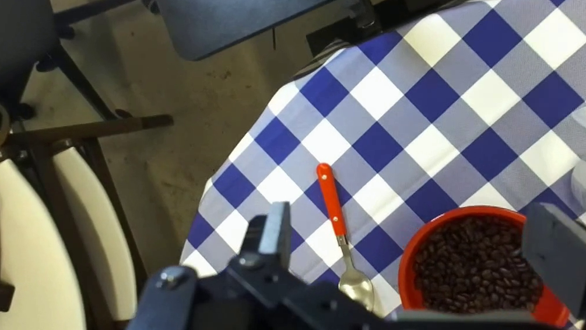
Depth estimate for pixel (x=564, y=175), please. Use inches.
16.5 inches from the camera.
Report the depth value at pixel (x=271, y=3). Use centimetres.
Somewhere near 45.3 centimetres.
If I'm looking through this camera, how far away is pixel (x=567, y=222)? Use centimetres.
I'd estimate 13.6 centimetres.
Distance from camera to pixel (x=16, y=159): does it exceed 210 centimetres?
no
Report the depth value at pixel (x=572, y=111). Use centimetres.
It's about 41.0 centimetres away.
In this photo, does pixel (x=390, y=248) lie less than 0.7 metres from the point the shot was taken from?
yes
